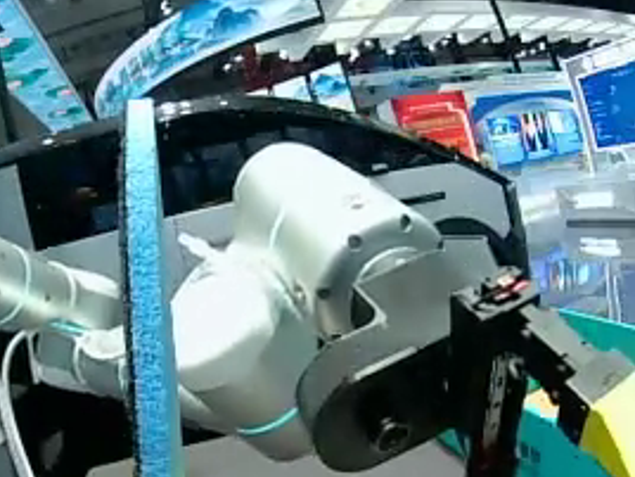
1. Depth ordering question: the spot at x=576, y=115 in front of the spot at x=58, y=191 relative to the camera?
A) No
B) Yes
A)
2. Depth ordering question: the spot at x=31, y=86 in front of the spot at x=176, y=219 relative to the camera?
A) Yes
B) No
B)
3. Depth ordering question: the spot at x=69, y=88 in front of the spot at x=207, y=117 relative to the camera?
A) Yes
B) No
B)
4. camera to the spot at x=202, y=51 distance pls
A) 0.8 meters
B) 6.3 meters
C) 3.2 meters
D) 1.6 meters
B)
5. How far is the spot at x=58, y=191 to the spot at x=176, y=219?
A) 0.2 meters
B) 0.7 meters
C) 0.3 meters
B)
